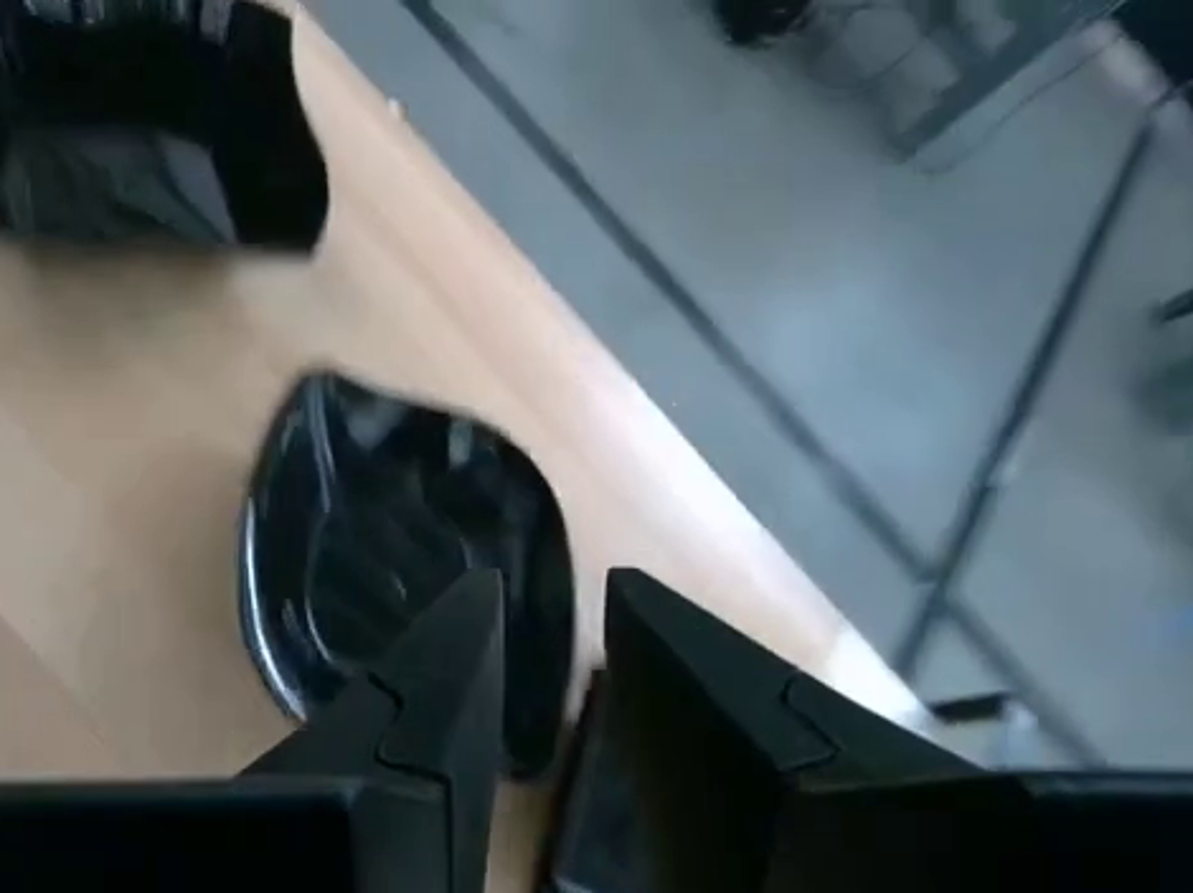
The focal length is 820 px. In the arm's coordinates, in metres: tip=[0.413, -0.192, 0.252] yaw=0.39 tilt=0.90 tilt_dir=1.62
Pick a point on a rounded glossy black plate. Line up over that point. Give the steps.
Rounded glossy black plate: pixel (397, 564)
Spot straight below the gripper: (352, 720)
Offset right in the image ~ 0.002 m
Offset up in the image ~ 0.032 m
Image right, in the arm's axes = (cos(yaw), sin(yaw)) = (cos(0.39), sin(0.39)) = (0.925, 0.380)
Image up, in the arm's axes = (-sin(yaw), cos(yaw)) = (-0.380, 0.925)
Move = offset right * image right + offset up * image up = 0.002 * (0.925, 0.380) + 0.032 * (-0.380, 0.925) = (-0.010, 0.030) m
Target = tip + move = (0.413, -0.192) + (-0.010, 0.030) = (0.403, -0.162) m
Length of the move = sqrt((-0.010)**2 + 0.030**2) = 0.032 m
Lined up already (within 0.02 m)? 0.032 >= 0.02, so no
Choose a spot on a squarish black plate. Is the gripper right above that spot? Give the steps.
Squarish black plate: pixel (128, 128)
Spot straight below the gripper: (352, 720)
Offset right in the image ~ -0.076 m
Offset up in the image ~ 0.130 m
Image right, in the arm's axes = (cos(yaw), sin(yaw)) = (cos(0.39), sin(0.39)) = (0.925, 0.380)
Image up, in the arm's axes = (-sin(yaw), cos(yaw)) = (-0.380, 0.925)
Move = offset right * image right + offset up * image up = -0.076 * (0.925, 0.380) + 0.130 * (-0.380, 0.925) = (-0.120, 0.091) m
Target = tip + move = (0.413, -0.192) + (-0.120, 0.091) = (0.293, -0.101) m
Length of the move = sqrt((-0.120)**2 + 0.091**2) = 0.151 m
Lined up (within 0.02 m)? 0.151 >= 0.02, so no
